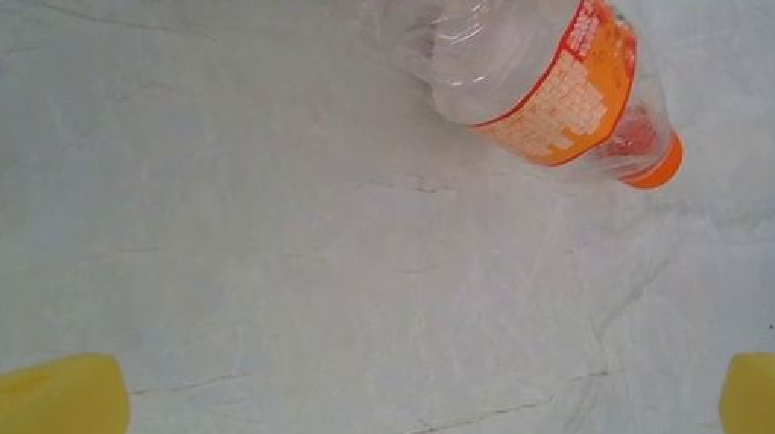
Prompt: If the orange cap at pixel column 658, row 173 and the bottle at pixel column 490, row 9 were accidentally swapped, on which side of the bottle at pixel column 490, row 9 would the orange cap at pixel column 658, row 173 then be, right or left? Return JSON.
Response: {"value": "left"}

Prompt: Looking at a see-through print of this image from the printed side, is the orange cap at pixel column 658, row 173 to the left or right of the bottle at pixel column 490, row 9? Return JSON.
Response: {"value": "right"}

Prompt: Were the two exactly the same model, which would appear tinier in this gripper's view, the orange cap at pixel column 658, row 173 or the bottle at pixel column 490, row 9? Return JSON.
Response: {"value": "the orange cap"}

